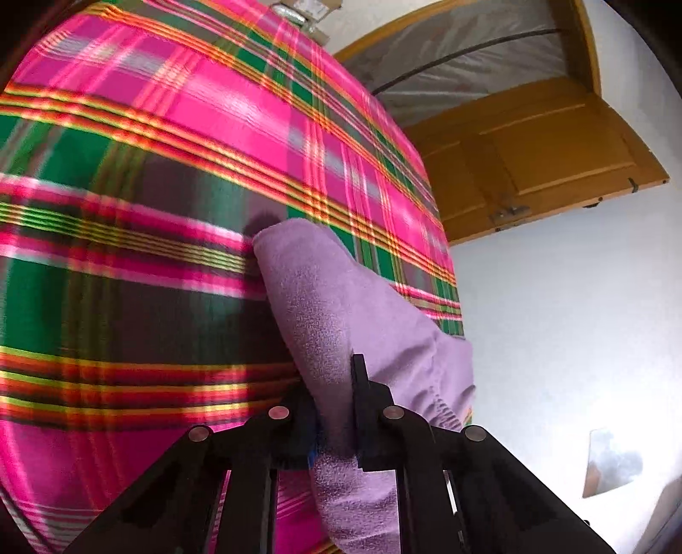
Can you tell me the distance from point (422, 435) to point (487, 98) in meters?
1.839

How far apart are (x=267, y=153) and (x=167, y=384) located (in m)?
0.169

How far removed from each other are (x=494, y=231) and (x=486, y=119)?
0.748m

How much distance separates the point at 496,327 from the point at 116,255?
1.245 meters

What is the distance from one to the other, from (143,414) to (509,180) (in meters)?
1.320

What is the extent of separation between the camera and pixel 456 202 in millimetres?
1104

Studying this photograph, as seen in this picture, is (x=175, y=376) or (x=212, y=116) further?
(x=212, y=116)

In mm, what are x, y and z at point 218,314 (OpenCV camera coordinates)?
(-60, 12, 124)

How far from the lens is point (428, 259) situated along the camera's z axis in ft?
1.351

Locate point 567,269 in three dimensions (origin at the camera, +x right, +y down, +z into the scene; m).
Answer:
(0.996, -0.084, 0.848)

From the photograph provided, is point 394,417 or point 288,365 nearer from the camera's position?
point 394,417

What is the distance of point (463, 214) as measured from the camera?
3.494ft

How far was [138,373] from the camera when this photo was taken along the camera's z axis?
0.277ft

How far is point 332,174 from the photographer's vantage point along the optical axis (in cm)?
24.5

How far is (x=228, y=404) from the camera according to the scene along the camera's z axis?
0.115 m

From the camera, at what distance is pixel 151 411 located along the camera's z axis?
0.276 ft

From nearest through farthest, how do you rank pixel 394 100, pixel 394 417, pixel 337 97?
pixel 394 417 → pixel 337 97 → pixel 394 100

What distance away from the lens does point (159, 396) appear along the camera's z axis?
89 mm

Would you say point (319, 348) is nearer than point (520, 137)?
Yes

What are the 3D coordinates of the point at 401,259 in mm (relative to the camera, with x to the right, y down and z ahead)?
(77, -37, 325)

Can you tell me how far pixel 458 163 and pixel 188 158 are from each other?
136.8 cm

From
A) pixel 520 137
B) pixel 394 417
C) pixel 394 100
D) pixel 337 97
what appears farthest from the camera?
pixel 394 100

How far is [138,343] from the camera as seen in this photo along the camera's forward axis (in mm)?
88
